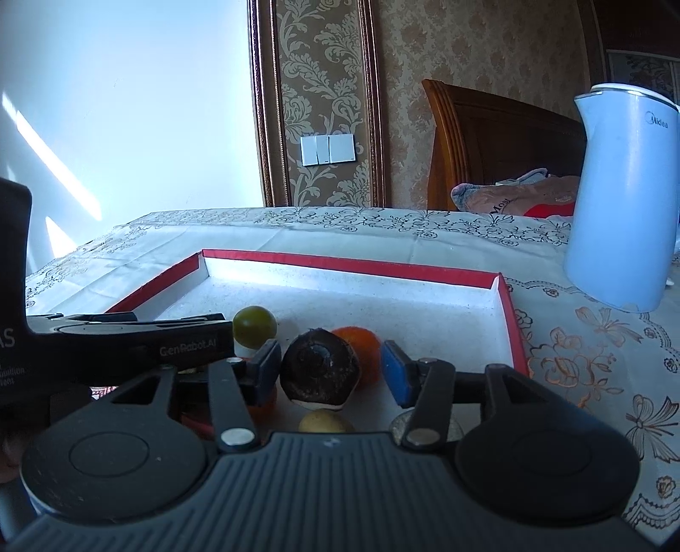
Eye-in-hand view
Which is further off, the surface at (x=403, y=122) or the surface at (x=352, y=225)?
the surface at (x=403, y=122)
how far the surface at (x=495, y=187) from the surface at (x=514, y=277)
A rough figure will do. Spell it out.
eighty-seven centimetres
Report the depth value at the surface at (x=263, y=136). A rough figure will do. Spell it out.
eighty-two centimetres
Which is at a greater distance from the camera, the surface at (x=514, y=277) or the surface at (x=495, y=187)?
the surface at (x=495, y=187)
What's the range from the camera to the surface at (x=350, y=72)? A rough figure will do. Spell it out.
eighty-six centimetres
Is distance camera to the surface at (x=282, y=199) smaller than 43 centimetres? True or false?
false
